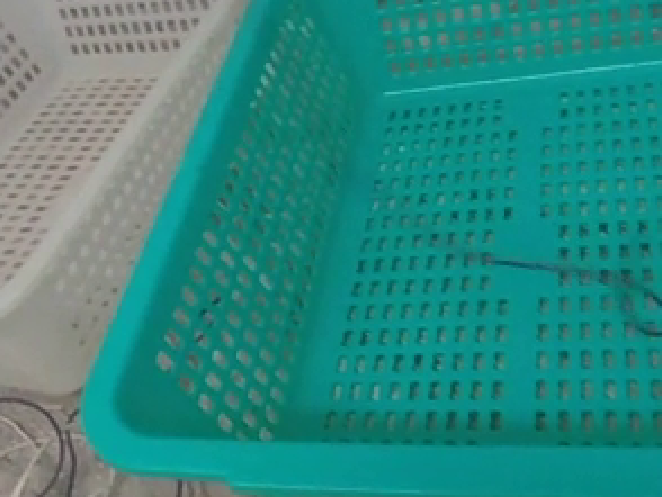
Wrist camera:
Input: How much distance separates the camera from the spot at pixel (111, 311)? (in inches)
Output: Approximately 17.0 in.
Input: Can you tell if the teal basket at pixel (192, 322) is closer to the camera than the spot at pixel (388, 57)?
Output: Yep.
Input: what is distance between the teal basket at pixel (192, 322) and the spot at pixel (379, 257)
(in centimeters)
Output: It comes to 13.3 cm.
